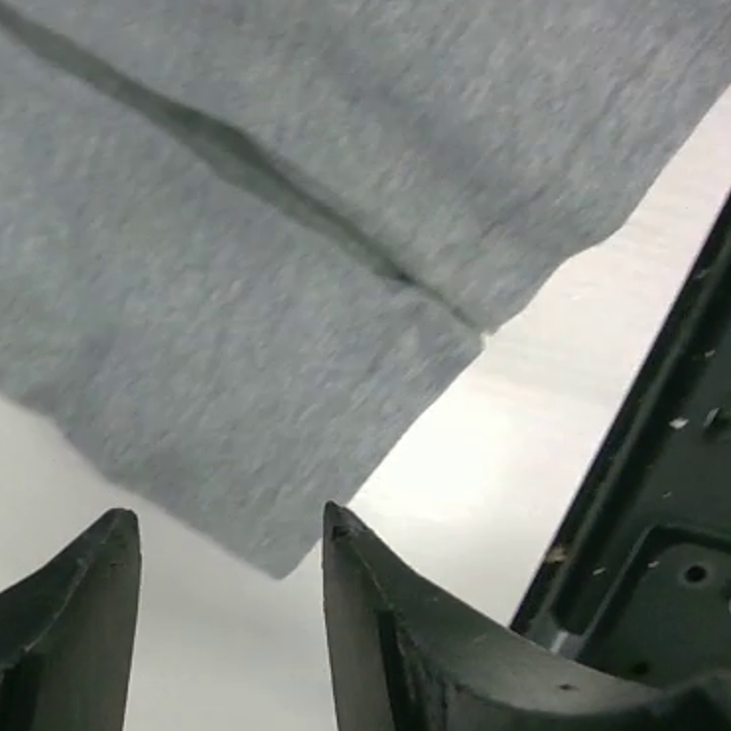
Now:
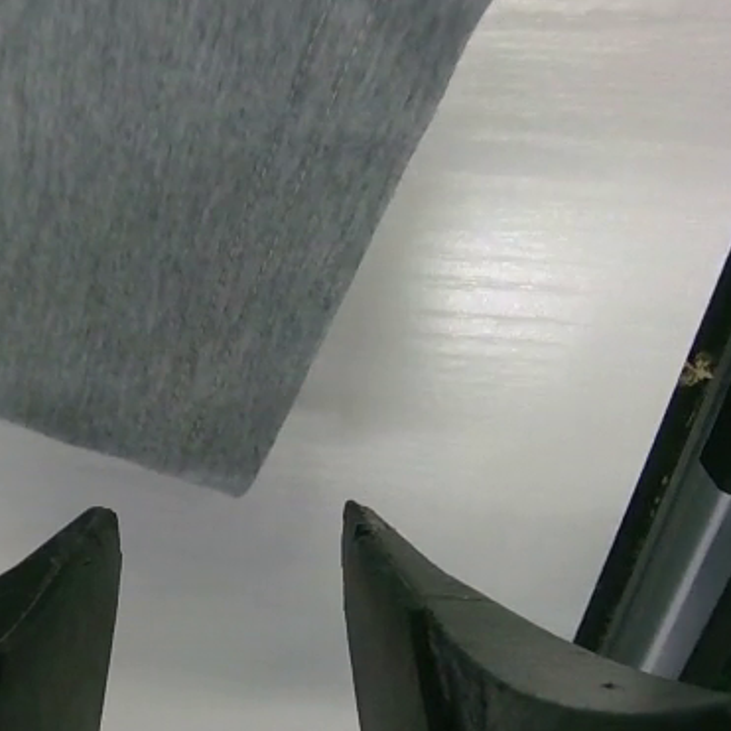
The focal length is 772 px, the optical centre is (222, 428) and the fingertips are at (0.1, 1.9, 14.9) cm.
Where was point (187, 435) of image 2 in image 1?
[254, 534]
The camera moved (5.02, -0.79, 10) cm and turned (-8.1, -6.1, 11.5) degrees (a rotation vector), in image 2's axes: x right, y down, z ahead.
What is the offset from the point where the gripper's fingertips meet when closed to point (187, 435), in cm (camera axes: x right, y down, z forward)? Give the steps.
Match in image 1: (254, 534)
Lens distortion: small
Without the rotation = (254, 534) rotated by (8.1, 6.1, -11.5) degrees = (346, 409)
Parallax in x = 346 - 187 = 159 px
Pixels from centre = 346 - 222 = 124 px
Depth = (focal length * move right - pixels from centre * move ahead) / parallax = (772 * 5.02 - 124 * 10) / 159 = (3875.44 - 1240) / 159 = 2635.44 / 159 = 16.6 cm
Right of the camera = (x - centre x) * depth / focal length = (187 - 222) * 16.6 / 772 = -0.8 cm
Down from the camera = (y - centre y) * depth / focal length = (435 - 428) * 16.6 / 772 = 0.2 cm
Offset = (right, down, depth) - fingertips = (-0.8, 0.2, 16.6) - (0.1, 1.9, 14.9) = (-0.9, -1.7, 1.7) cm
Would the fingertips close on that exact spot? no
